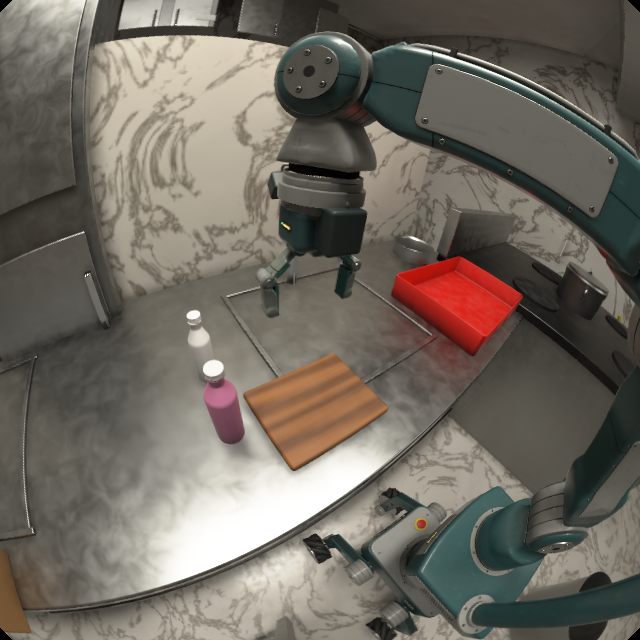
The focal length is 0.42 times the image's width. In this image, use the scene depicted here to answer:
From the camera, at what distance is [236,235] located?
90.5cm

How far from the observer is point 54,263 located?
459 millimetres

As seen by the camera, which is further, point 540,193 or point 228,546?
point 228,546

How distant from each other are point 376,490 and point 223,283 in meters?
1.213

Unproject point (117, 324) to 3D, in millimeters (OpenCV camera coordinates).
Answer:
(-622, 14, 659)

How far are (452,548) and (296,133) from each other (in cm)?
66.1

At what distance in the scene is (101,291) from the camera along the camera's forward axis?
1.981 ft

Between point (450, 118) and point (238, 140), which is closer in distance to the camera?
point (450, 118)

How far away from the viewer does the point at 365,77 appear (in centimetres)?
11.1

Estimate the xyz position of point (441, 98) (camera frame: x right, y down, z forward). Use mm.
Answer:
(67, -122, 101)

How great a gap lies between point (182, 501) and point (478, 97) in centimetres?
60.4

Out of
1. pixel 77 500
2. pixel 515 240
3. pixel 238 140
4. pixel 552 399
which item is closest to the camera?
pixel 77 500

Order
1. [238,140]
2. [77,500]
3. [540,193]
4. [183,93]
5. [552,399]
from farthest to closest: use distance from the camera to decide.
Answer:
[552,399] → [238,140] → [183,93] → [77,500] → [540,193]

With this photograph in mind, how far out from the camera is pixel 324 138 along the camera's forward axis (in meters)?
0.145

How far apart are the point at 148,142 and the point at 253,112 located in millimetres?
342

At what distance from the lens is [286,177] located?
174 millimetres

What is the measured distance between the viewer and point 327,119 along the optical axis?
0.138 meters

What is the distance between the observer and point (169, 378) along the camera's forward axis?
0.554m

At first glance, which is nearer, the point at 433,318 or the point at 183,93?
the point at 183,93

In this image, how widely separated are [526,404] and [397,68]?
1.562m

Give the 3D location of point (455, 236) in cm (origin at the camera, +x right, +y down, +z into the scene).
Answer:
(69.9, -43.1, 121.4)

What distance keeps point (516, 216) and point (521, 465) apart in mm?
2066

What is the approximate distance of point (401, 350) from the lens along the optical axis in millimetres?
733
